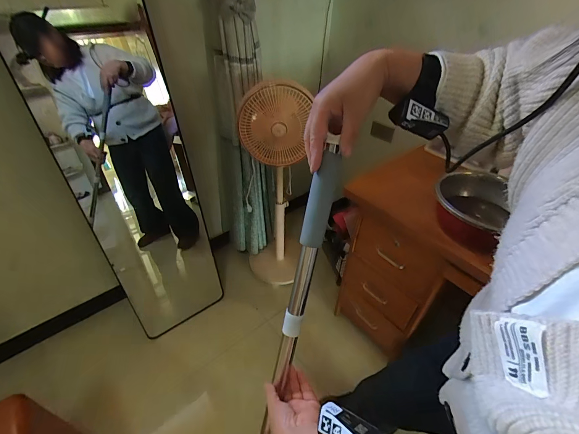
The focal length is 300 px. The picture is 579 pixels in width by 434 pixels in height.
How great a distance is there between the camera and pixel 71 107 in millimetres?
1545

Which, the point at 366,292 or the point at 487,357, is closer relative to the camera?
the point at 487,357

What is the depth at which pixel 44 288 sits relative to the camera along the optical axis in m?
1.282

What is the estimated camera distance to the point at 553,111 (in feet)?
0.748

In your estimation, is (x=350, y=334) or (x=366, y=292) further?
(x=350, y=334)

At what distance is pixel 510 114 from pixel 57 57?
5.944 feet

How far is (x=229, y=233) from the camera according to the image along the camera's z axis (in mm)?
1662

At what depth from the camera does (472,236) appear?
73.6 centimetres

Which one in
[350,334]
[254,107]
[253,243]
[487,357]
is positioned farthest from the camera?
[253,243]

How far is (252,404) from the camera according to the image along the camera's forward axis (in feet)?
3.884

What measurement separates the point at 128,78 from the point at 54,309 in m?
1.146

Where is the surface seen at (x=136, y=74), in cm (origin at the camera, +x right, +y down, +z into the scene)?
(-75.3, -69.7, 146.6)

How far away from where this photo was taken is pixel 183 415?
1.105m

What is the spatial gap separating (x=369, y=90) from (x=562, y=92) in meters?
0.180

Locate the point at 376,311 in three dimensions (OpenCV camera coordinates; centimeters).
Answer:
(32.6, 35.1, 111.4)

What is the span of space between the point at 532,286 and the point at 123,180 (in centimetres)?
228.2

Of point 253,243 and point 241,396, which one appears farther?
point 253,243

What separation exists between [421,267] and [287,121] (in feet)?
2.053

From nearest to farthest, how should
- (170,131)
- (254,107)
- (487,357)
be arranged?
(487,357), (254,107), (170,131)

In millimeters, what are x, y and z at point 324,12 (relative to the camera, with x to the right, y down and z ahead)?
(171, -1008, 1474)

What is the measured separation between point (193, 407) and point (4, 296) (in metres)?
0.902

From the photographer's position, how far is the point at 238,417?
1151 millimetres

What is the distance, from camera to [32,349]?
117.6 centimetres
